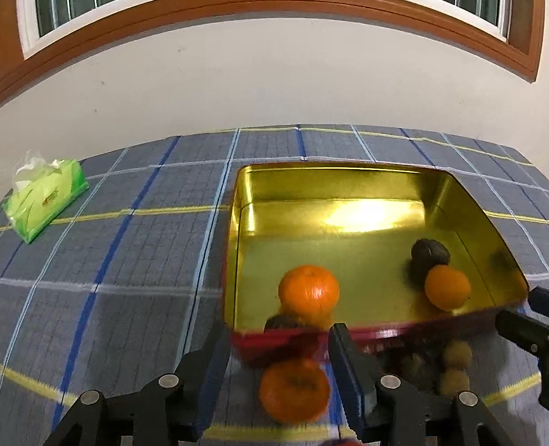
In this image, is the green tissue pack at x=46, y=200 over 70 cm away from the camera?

no

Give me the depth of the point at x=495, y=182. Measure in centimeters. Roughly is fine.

36 cm

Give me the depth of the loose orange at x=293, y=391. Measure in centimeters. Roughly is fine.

13 cm

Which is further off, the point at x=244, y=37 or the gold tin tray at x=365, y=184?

the point at x=244, y=37

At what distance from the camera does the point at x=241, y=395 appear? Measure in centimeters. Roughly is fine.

15 cm

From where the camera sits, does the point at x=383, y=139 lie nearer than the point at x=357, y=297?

no

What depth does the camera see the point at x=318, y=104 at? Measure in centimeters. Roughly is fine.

57 cm

